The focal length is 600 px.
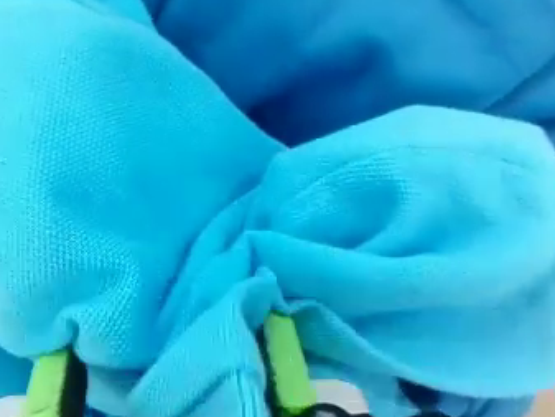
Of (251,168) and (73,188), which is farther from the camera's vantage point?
(251,168)

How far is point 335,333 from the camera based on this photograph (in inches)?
5.18

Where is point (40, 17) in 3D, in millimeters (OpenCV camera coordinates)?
(-51, -43, 121)

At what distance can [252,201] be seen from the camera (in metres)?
0.146

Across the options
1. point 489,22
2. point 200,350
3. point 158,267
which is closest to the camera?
point 200,350

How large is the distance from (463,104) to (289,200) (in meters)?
0.068

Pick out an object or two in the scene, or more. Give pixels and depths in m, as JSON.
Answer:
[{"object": "tops", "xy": [150, 190], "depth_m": 0.131}]

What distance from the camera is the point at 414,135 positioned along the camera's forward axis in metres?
0.135

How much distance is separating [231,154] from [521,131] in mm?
71

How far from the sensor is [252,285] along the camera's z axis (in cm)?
12.0

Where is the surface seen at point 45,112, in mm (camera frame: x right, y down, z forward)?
(-48, -20, 118)

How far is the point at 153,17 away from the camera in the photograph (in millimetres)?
169

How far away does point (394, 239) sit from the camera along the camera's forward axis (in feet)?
0.441

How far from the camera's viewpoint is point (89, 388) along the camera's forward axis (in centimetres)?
12.9

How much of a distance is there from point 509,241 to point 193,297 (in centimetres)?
7.3

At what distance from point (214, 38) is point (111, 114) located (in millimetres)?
58

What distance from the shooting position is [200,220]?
14.0 cm

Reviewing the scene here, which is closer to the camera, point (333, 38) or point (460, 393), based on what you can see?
point (460, 393)
